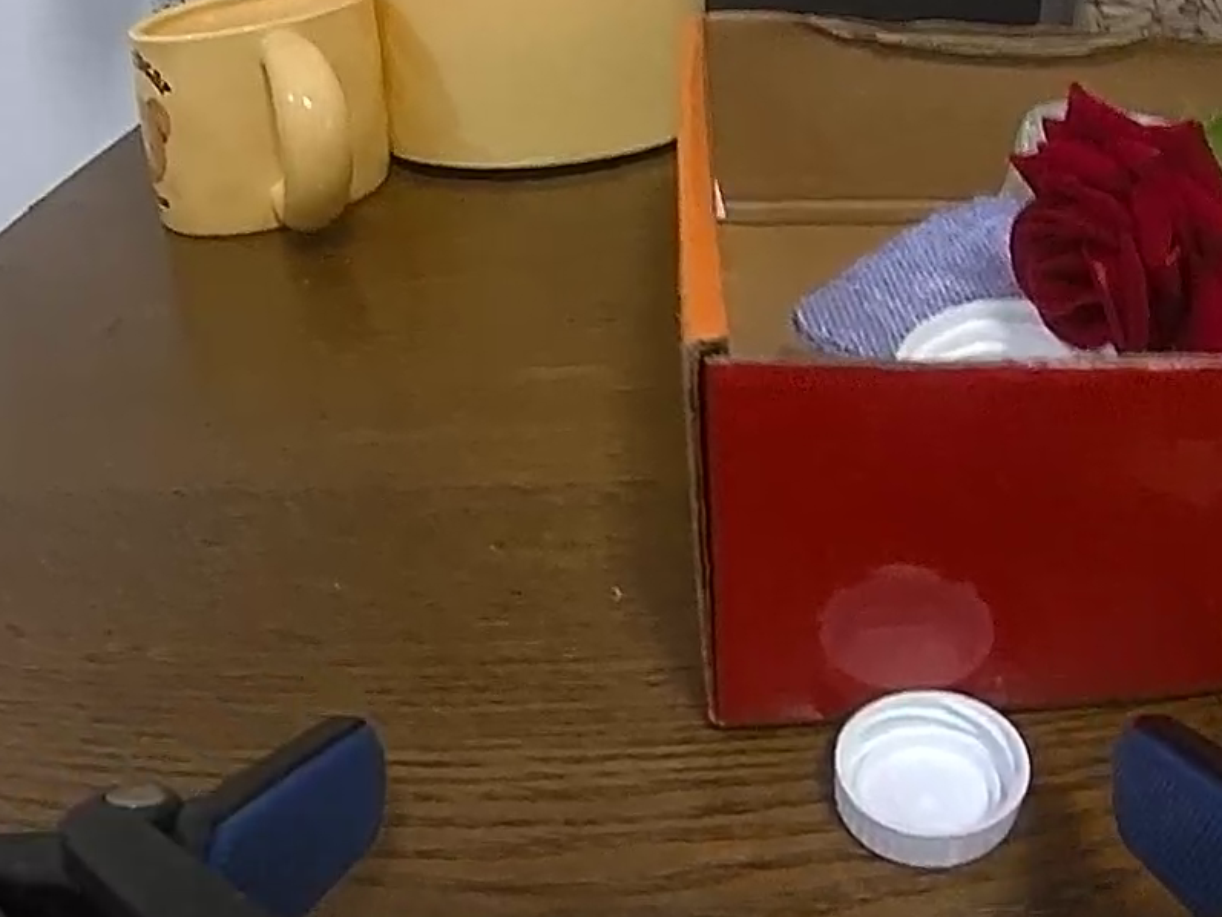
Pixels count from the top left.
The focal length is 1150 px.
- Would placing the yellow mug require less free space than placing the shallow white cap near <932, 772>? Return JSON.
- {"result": "no"}
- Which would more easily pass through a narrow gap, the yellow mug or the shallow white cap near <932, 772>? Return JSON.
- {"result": "the shallow white cap"}
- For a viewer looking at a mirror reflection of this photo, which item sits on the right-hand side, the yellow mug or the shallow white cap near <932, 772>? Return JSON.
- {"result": "the yellow mug"}
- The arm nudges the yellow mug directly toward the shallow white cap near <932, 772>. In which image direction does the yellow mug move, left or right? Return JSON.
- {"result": "right"}
